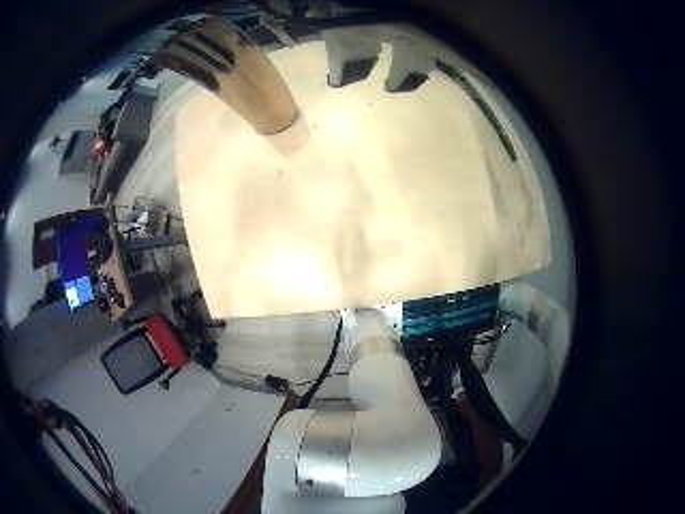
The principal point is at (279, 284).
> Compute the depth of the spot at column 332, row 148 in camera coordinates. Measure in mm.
about 230 millimeters
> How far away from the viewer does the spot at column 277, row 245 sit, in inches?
about 12.7 inches
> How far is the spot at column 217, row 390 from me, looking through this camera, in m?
about 1.603 meters
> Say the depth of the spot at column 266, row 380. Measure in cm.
about 144.6 centimeters
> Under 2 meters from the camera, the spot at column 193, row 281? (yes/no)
yes
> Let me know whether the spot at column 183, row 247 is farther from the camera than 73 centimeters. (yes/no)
yes
